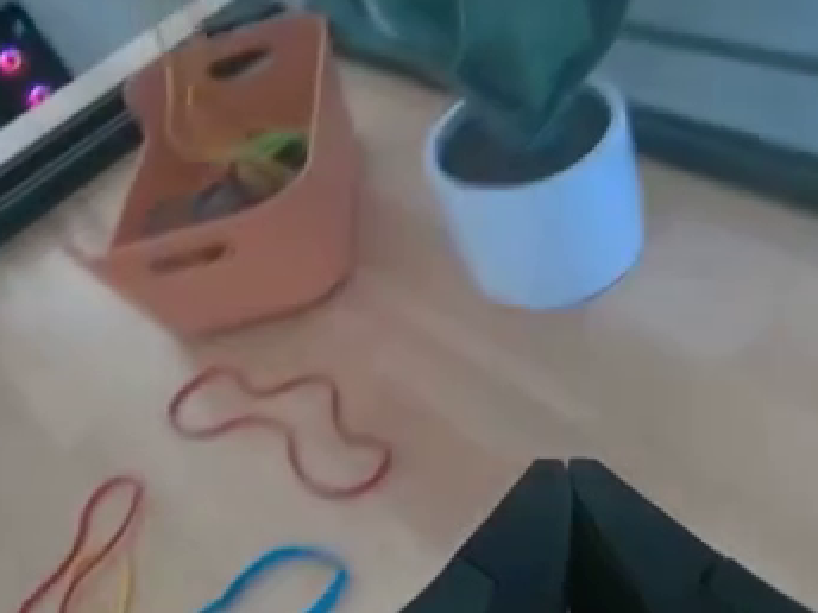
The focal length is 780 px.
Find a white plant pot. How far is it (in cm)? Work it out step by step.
Pixel: (548, 234)
Opposite edges: (446, 215), (638, 185)
Size in pixels = √((638 - 446)² + (215 - 185)²) = 194 px
Actual size ≈ 9.1 cm
Distance from the camera = focal length × actual size / size in pixels = 780 × 9.1 / 194 = 36.6 cm
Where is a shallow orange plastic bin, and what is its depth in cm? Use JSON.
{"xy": [224, 272], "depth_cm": 39.6}
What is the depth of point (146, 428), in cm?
41.1
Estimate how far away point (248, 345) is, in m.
0.430
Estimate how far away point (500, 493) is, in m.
0.328
